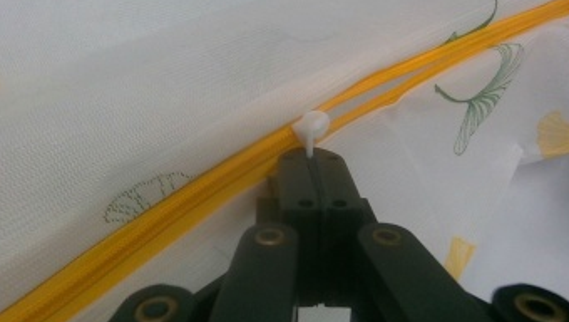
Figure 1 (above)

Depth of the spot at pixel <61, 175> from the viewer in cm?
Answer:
~8.8 centimeters.
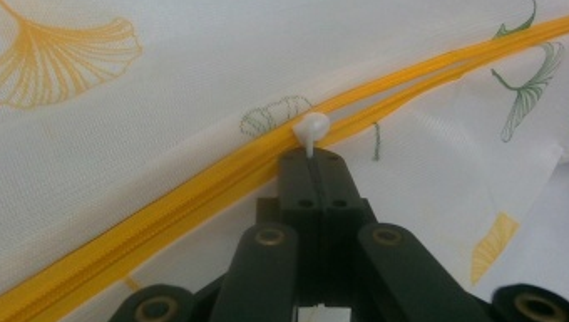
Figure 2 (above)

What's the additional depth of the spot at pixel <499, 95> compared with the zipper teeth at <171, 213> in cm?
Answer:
~10.0 centimeters.
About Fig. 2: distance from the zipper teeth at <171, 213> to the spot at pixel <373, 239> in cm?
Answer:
~5.5 centimeters.
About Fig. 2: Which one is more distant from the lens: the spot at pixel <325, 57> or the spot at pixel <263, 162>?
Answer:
The spot at pixel <325, 57>.
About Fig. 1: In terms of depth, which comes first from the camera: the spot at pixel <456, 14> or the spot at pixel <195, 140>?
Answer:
The spot at pixel <195, 140>.
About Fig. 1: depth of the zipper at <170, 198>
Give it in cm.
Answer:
~9.9 centimeters.
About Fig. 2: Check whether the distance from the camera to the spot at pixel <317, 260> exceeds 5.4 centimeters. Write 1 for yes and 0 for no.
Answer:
1
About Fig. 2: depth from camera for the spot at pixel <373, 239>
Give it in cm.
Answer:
~7.0 centimeters.
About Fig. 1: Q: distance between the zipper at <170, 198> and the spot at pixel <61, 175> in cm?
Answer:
~2.7 centimeters.
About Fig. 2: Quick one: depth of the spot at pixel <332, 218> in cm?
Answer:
~7.8 centimeters.
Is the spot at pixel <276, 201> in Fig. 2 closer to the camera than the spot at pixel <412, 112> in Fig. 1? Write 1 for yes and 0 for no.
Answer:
1
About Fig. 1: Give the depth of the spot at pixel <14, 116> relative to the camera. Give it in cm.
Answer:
~8.7 centimeters.
